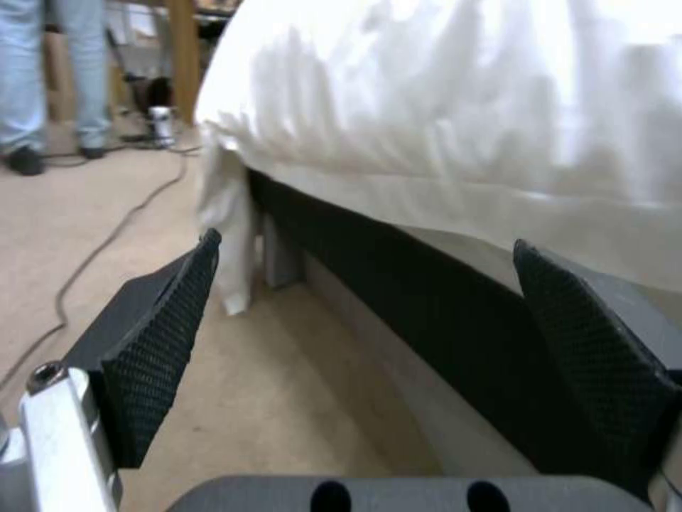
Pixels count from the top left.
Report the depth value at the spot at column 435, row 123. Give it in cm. About 31.8 centimeters
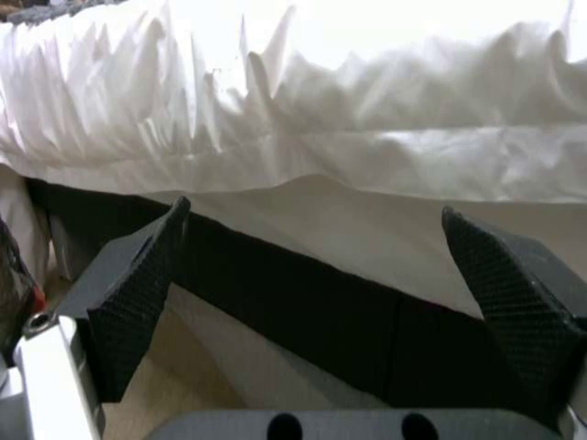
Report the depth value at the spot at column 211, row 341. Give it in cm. About 55.8 centimeters
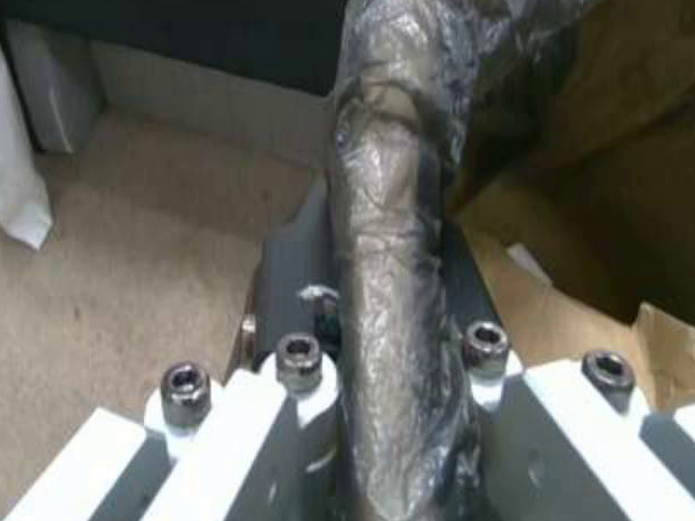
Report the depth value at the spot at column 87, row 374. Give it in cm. About 53.8 centimeters
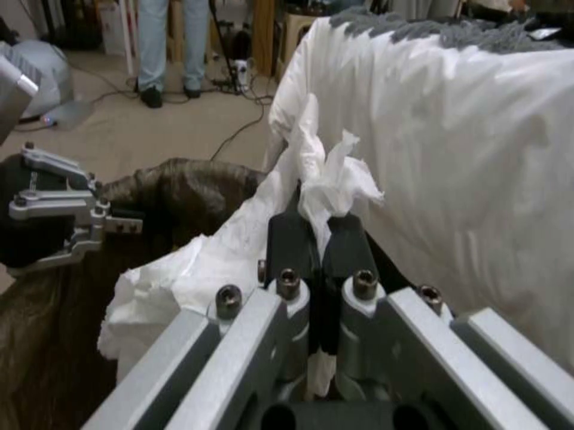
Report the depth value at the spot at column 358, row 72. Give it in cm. About 48.2 centimeters
